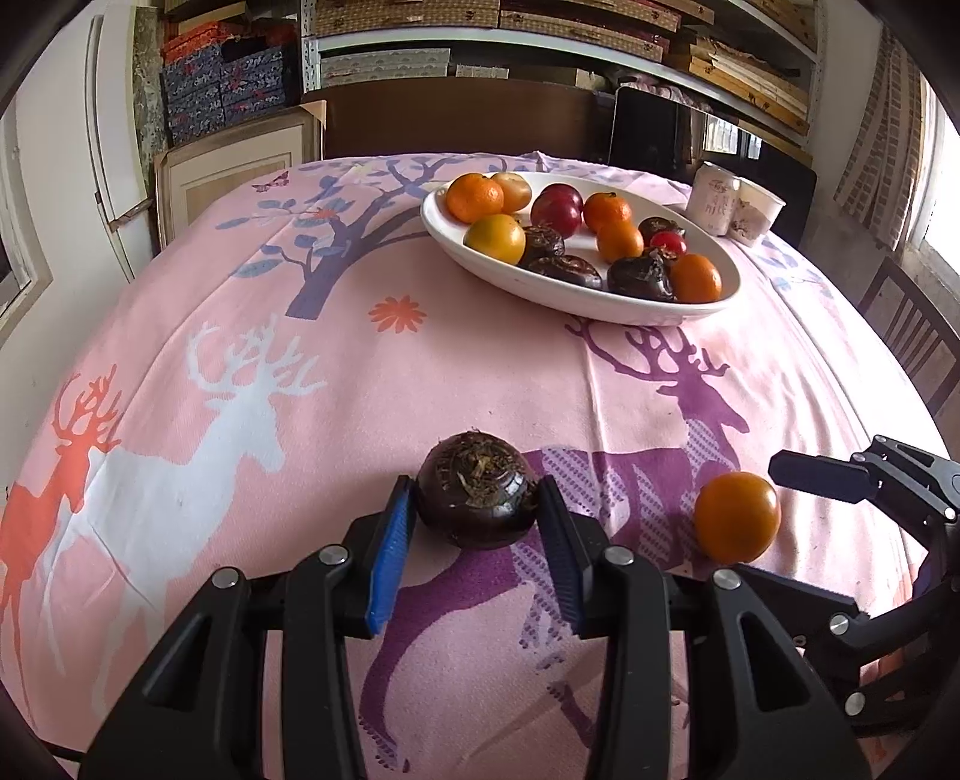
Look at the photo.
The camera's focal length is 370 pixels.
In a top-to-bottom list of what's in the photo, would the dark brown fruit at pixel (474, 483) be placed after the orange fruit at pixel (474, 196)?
Yes
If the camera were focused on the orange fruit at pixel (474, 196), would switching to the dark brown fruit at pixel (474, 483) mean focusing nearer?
Yes
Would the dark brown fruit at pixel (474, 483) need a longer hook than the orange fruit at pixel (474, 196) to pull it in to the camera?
No
